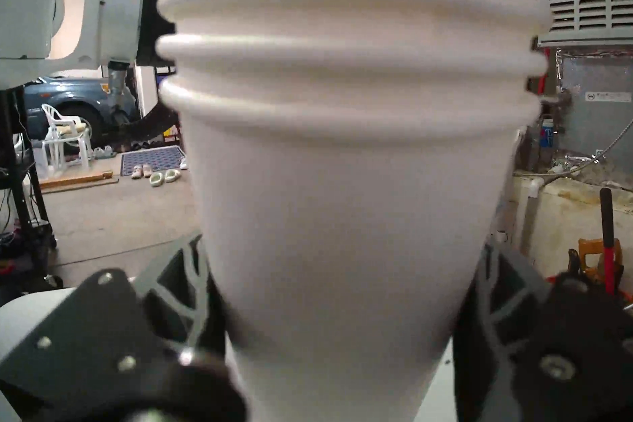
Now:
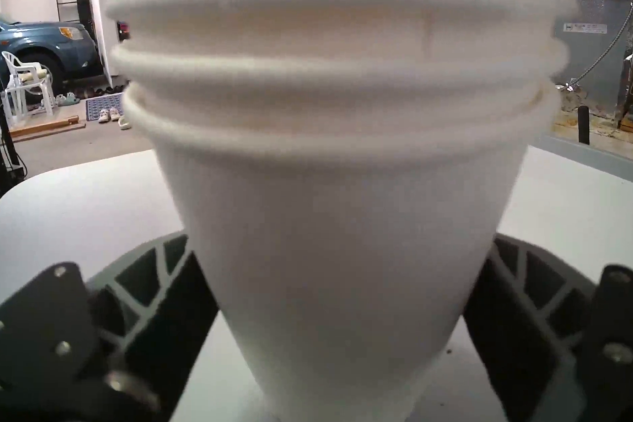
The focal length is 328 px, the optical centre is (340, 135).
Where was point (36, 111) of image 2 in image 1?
[73, 162]
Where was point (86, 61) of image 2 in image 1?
[126, 116]
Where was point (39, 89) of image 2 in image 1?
[77, 142]
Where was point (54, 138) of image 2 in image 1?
[87, 192]
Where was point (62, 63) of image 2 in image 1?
[102, 117]
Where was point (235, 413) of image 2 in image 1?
out of view
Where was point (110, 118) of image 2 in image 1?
[143, 175]
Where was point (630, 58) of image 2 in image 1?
out of view
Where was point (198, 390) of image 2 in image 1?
out of view
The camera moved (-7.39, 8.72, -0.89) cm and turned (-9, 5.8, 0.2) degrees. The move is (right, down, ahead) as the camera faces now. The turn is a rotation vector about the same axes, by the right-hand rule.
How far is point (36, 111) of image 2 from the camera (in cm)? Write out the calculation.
In image 1: (73, 162)
Lens distortion: too large to triangulate
Depth ≈ 341.3 cm
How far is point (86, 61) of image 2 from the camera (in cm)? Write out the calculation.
In image 1: (126, 116)
Lens distortion: too large to triangulate
Depth ≈ 452.7 cm
